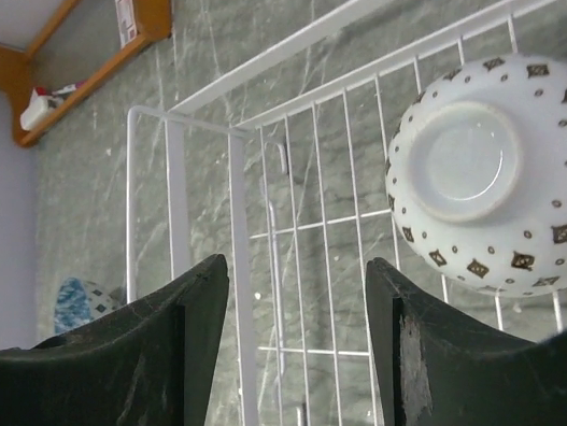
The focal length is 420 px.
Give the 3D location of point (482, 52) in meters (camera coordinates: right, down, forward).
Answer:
(0.125, -0.101, 0.257)

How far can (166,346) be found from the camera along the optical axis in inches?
3.52

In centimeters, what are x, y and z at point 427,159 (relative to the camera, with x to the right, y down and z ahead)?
(6.0, -2.2, 17.3)

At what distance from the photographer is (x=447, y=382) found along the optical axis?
0.202ft

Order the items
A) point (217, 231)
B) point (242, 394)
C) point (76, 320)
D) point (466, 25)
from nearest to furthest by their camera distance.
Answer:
1. point (466, 25)
2. point (242, 394)
3. point (217, 231)
4. point (76, 320)

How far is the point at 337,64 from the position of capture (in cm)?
33.8

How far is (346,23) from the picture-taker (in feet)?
0.685

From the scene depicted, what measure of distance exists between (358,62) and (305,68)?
0.056 meters

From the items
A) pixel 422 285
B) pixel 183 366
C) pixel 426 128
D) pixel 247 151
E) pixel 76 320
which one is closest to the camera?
pixel 183 366

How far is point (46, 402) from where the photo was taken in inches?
2.07

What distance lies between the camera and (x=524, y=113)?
15.0 centimetres

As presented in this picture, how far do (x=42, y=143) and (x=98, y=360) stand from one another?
0.888 meters

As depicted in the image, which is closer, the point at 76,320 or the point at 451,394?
the point at 451,394

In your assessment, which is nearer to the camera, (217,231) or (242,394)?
(242,394)

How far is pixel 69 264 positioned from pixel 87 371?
28.71 inches

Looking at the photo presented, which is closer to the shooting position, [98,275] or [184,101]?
[184,101]

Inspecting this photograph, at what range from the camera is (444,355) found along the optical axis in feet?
0.207

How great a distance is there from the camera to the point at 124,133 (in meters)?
0.592

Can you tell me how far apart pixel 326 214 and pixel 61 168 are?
23.25 inches

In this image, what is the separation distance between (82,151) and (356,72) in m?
0.568

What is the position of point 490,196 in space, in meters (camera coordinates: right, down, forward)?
(0.079, -0.006, 0.156)

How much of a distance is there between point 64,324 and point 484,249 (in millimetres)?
580

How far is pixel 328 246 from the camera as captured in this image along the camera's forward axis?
0.337 metres
